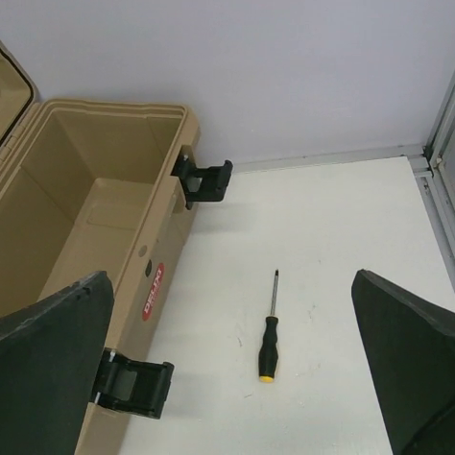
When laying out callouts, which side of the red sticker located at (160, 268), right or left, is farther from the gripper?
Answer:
left
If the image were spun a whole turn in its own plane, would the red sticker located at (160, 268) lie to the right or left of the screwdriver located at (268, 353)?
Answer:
left
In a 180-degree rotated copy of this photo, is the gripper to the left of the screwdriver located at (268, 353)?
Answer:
no
